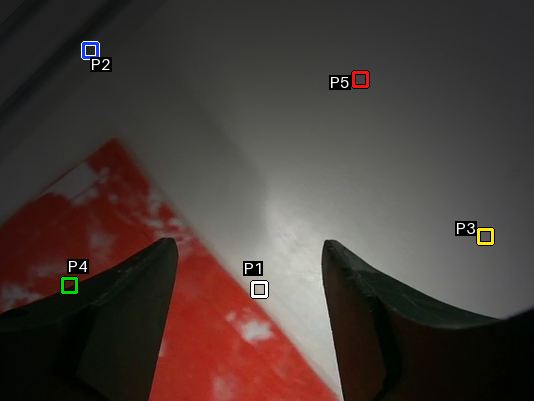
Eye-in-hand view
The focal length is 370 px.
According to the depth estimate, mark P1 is 23.4 cm from the camera.
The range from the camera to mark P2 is 21.0 cm.
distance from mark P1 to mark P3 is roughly 16.0 cm
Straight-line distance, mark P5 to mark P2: 16.2 cm.
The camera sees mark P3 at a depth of 25.5 cm.
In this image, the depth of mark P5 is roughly 22.9 cm.
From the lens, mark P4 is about 20.9 cm away.
